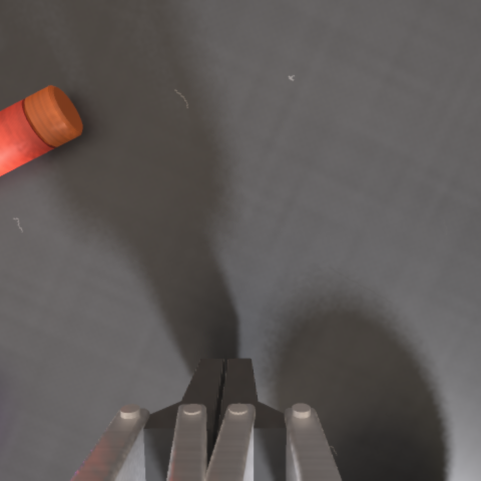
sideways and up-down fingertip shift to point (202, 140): Left by 7 mm / up by 80 mm
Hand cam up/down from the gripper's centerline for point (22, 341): Up
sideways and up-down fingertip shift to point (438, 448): Right by 73 mm / down by 25 mm
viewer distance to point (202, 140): 152 mm
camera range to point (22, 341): 164 mm
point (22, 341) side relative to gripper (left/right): Left
